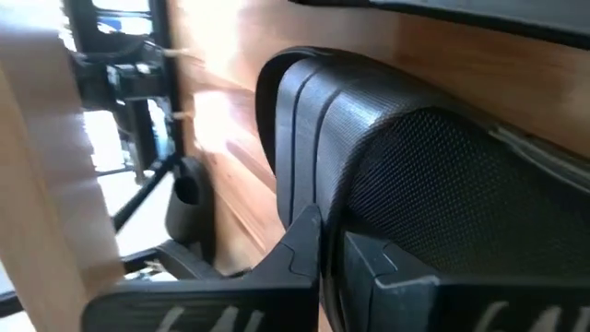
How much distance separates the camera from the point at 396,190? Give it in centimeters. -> Close to 10.2 cm.
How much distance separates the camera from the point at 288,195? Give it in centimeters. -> Close to 14.4 cm.
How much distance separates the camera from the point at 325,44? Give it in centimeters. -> Close to 18.2 cm.
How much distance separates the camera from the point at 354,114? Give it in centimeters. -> Close to 9.6 cm.
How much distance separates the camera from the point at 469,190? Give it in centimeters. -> Close to 9.8 cm.
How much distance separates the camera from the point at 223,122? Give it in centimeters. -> Close to 37.1 cm.
